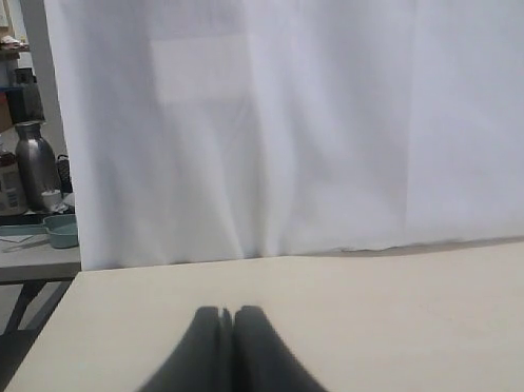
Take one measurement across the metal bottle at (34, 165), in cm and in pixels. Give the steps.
Actual size ≈ 7.4 cm
Opposite edges: (19, 169), (55, 161)
Size in the image = √((55 − 19)² + (169 − 161)²) = 37 px
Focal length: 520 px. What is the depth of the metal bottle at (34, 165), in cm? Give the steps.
Depth = focal length × actual size ÷ size in the image = 520 × 7.4 ÷ 37 = 104.0 cm
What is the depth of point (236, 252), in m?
0.731
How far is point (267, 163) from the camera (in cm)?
67.2
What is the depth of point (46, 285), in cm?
86.2
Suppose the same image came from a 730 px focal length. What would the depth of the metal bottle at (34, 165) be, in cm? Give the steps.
Depth = focal length × actual size ÷ size in the image = 730 × 7.4 ÷ 37 = 146.0 cm
